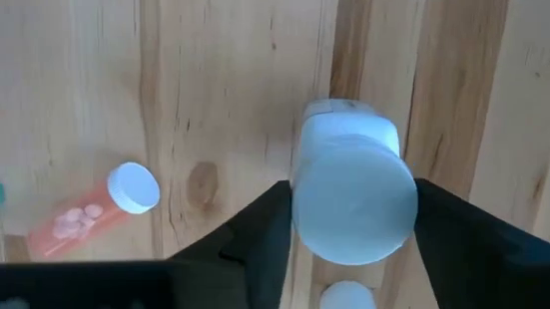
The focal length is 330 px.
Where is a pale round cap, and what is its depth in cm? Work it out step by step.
Location: (353, 188)
Opposite edges: (295, 222), (416, 187)
Apparent span = √((416 − 295)² + (222 − 187)²) = 126 px
Real span ≈ 3.7 cm
Depth = focal length × real span / apparent span = 330 × 3.7 / 126 = 9.7 cm
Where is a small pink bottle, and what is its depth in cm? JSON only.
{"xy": [125, 195], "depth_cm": 15.2}
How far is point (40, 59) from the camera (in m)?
0.162
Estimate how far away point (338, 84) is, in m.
0.172
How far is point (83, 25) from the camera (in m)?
0.160
